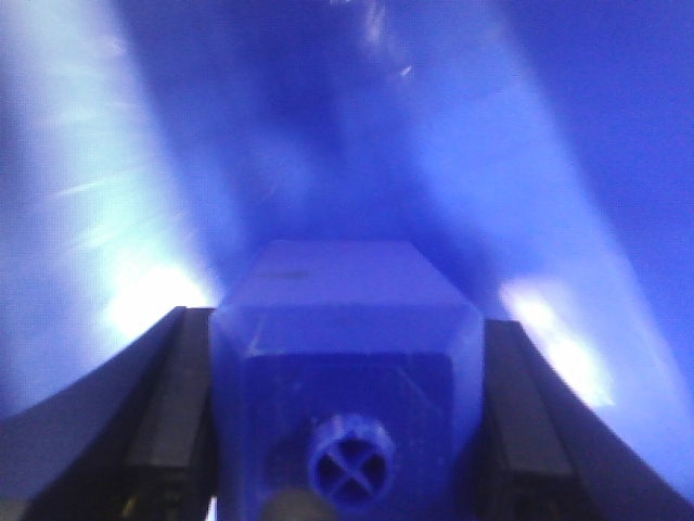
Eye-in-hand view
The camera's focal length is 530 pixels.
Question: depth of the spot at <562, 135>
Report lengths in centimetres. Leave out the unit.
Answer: 24.9

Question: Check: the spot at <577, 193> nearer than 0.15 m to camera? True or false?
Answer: False.

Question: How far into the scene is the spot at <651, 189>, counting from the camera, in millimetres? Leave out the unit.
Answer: 223

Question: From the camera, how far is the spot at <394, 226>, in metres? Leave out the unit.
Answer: 0.242

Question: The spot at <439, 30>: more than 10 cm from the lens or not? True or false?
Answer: True.

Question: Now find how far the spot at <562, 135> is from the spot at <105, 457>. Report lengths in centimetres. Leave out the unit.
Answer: 23.8

